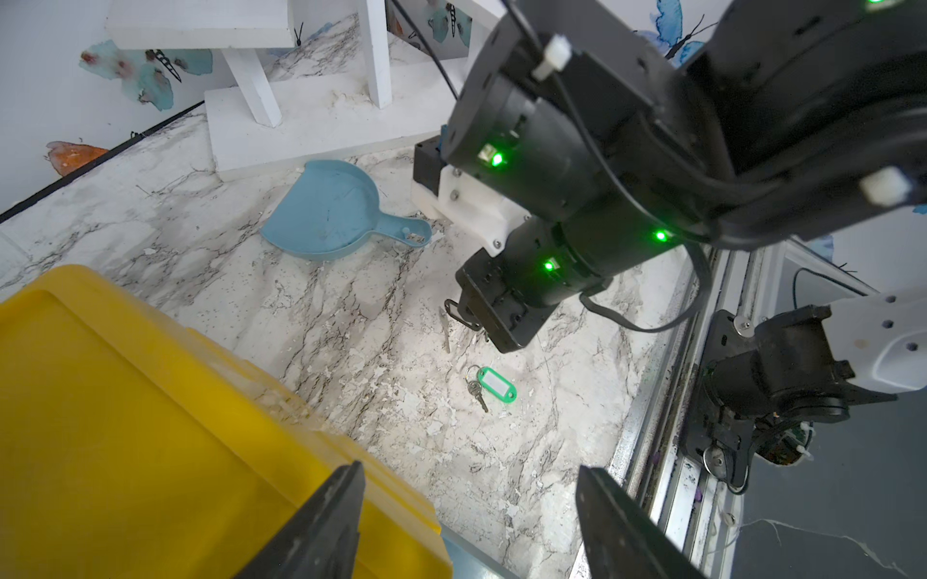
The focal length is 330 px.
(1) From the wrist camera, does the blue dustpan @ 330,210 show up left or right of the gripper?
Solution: Going by the photo, left.
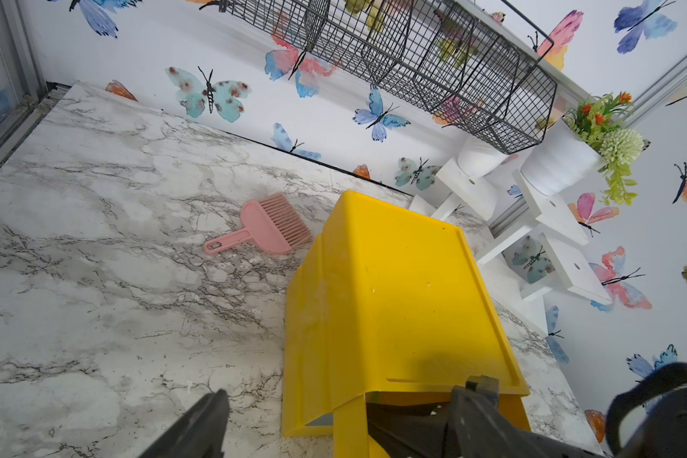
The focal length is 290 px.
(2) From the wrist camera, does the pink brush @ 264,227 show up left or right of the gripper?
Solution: Going by the photo, left.
